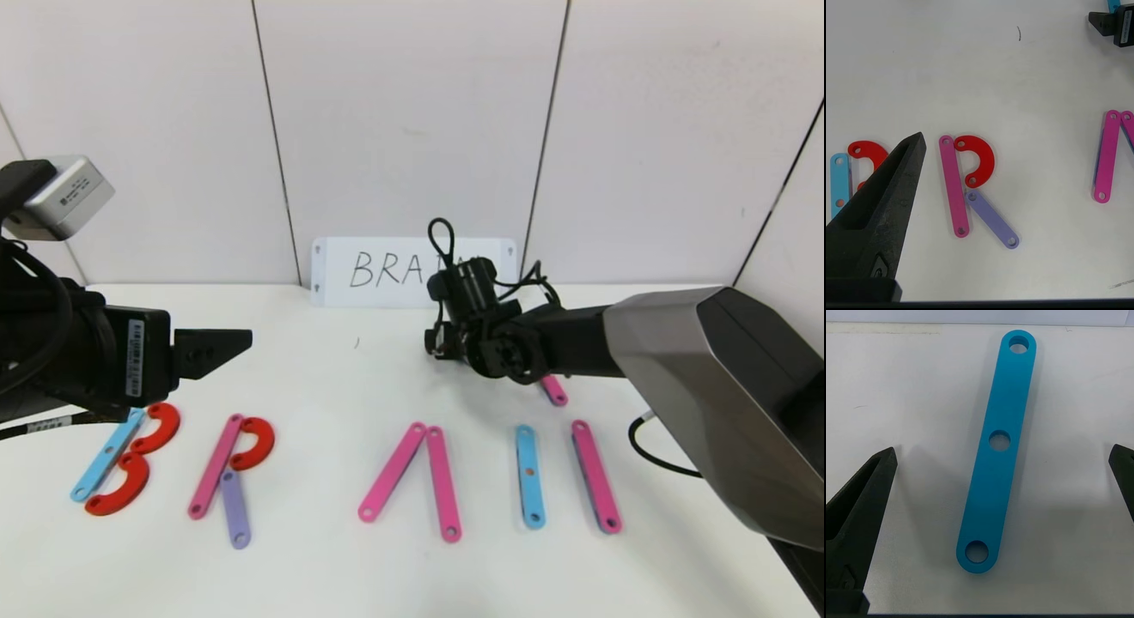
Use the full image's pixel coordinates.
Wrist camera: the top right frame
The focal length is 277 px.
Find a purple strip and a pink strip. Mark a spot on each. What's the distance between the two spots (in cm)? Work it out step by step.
Purple strip: at (993, 219), depth ≈ 33.3 cm
Pink strip: at (953, 186), depth ≈ 34.0 cm
Difference in the image plane ≈ 6.2 cm
Depth difference = 34.0 - 33.3 = 0.7 cm
Total distance = √(difference in the image plane² + depth difference²) = √(6.2² + 0.7²) = 6.2 cm
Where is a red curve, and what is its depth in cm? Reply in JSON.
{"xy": [982, 159], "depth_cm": 35.9}
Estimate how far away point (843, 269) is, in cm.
6.4
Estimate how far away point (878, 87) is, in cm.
38.3
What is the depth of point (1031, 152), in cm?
37.0
